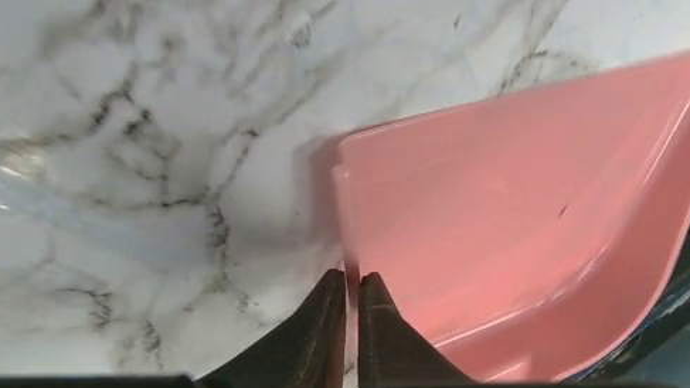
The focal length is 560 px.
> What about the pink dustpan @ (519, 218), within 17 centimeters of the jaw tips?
yes
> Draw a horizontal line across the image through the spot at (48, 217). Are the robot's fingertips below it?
yes
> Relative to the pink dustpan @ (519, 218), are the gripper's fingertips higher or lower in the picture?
lower
